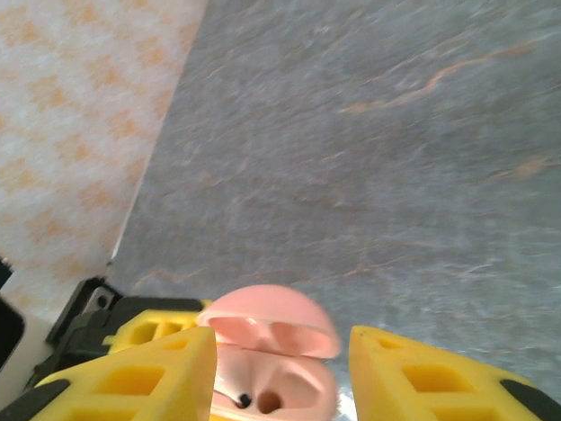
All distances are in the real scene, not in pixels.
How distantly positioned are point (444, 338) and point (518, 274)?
0.070 m

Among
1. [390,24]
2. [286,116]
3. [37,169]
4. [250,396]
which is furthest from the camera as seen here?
[37,169]

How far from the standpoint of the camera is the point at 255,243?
1.342 ft

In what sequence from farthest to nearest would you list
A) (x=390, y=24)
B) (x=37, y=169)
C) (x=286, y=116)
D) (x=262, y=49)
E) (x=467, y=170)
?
1. (x=37, y=169)
2. (x=262, y=49)
3. (x=286, y=116)
4. (x=390, y=24)
5. (x=467, y=170)

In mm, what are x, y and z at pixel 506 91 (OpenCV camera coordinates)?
(179, -94, 275)

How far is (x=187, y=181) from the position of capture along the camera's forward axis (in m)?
0.526

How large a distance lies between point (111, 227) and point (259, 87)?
0.422 metres

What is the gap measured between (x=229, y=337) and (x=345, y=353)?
221 mm

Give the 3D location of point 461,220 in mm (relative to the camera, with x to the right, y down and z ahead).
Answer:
(143, 8, 275)

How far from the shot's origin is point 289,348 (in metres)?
0.113

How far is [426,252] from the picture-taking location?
0.286 m

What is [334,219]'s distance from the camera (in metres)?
0.349

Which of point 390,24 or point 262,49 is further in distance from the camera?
point 262,49

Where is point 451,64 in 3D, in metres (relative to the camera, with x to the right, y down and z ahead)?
(0.152, -0.130, 0.308)

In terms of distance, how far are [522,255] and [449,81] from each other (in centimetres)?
15.9

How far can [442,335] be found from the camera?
26.5 cm

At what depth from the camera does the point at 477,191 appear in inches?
10.70

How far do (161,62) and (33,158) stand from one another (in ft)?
0.920

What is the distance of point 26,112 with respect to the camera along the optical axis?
54.3cm

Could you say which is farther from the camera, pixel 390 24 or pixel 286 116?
pixel 286 116

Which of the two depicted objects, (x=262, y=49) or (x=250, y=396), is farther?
(x=262, y=49)

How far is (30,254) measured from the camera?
23.71 inches

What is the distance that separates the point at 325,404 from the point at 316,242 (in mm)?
255
